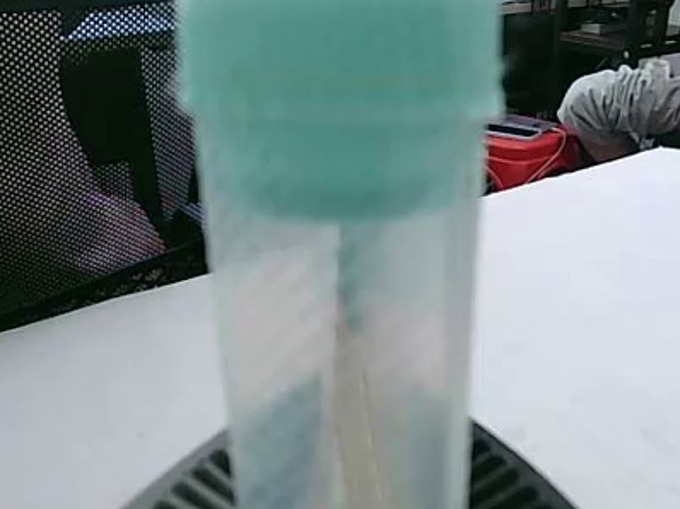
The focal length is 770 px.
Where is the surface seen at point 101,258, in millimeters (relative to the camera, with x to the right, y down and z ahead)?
(-224, 4, 740)

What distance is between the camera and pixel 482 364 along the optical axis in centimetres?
41.9

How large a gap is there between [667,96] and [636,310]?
5.136ft

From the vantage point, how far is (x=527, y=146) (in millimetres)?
2015

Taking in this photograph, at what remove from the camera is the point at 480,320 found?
465 mm

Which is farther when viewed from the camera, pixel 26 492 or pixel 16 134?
pixel 16 134

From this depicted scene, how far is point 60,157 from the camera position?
67.8cm

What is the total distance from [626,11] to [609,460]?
7.118 feet

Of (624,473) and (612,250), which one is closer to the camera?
(624,473)

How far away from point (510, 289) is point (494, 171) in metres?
1.606

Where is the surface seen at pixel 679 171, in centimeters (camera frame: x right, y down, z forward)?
(30.9, -7.6, 68.9)

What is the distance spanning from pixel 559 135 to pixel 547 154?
0.237 ft

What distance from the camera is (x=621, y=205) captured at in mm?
623

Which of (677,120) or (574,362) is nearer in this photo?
(574,362)

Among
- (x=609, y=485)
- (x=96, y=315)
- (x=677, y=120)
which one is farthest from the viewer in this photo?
(x=677, y=120)

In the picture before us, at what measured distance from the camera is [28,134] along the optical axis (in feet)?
2.116

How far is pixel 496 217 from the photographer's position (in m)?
0.618

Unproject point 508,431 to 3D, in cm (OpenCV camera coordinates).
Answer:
(8.0, 8.4, 36.5)

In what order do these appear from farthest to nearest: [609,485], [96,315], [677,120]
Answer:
[677,120], [96,315], [609,485]

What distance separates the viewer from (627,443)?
1.150 feet

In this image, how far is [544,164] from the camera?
6.670 feet

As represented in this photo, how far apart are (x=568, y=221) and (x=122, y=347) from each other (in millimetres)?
347

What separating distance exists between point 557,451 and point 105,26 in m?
0.499
